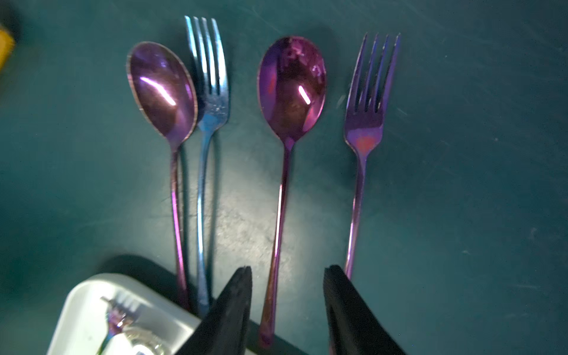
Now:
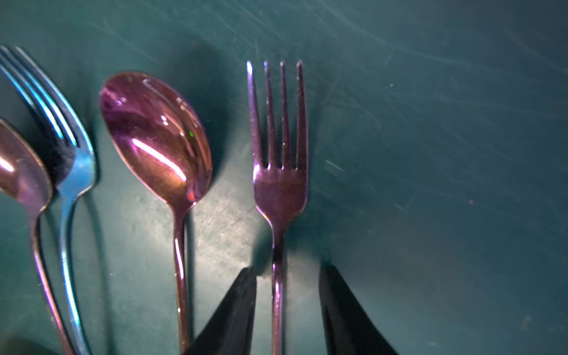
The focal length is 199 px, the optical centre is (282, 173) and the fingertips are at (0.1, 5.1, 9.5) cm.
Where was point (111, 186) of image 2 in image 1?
[233, 129]
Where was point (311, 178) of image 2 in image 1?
[385, 120]
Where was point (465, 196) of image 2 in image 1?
[493, 135]
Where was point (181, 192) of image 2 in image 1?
[296, 126]
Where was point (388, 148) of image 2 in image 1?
[441, 100]
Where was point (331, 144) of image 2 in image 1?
[402, 96]
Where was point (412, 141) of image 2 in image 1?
[457, 96]
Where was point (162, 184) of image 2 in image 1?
[281, 122]
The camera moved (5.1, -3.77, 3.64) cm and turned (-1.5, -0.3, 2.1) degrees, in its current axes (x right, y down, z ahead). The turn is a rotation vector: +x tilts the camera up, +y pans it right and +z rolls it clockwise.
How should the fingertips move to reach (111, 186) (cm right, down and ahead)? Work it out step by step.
In image 1: (233, 129)
Lens distortion: small
With the camera's turn undone = (233, 129) rotated by (1.5, 0.3, -2.1) degrees = (232, 125)
Disparity in x = 232 − 111 = 121 px
Pixels from centre = 232 − 282 = -50 px
Depth = (focal length × move right − pixels from centre × move ahead) / disparity = (199 × 5.1 − (-50) × 3.64) / 121 = (1014.9 − (-182)) / 121 = 1196.9 / 121 = 9.9 cm
Right of the camera = (x − centre x) × depth / focal length = (111 − 282) × 9.9 / 199 = -8.5 cm
Down from the camera = (y − centre y) × depth / focal length = (186 − 173) × 9.9 / 199 = 0.6 cm
Offset = (right, down, depth) − fingertips = (-8.5, 0.6, 9.9) − (0.1, 5.1, 9.5) = (-8.6, -4.5, 0.4) cm
Would closing now pinch that exact spot? no
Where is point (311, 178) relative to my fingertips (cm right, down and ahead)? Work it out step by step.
In image 1: (385, 120)
Lens distortion: small
With the camera's turn undone = (385, 120) rotated by (1.5, 0.3, -2.1) degrees = (385, 110)
Disparity in x = 385 − 311 = 74 px
Pixels from centre = 385 − 282 = 103 px
Depth = (focal length × move right − pixels from centre × move ahead) / disparity = (199 × 5.1 − 103 × 3.64) / 74 = (1014.9 − 374.92) / 74 = 639.98 / 74 = 8.6 cm
Right of the camera = (x − centre x) × depth / focal length = (311 − 282) × 8.6 / 199 = 1.3 cm
Down from the camera = (y − centre y) × depth / focal length = (178 − 173) × 8.6 / 199 = 0.2 cm
Offset = (right, down, depth) − fingertips = (1.3, 0.2, 8.6) − (0.1, 5.1, 9.5) = (1.2, -4.9, -0.9) cm
Would closing now pinch that exact spot? no
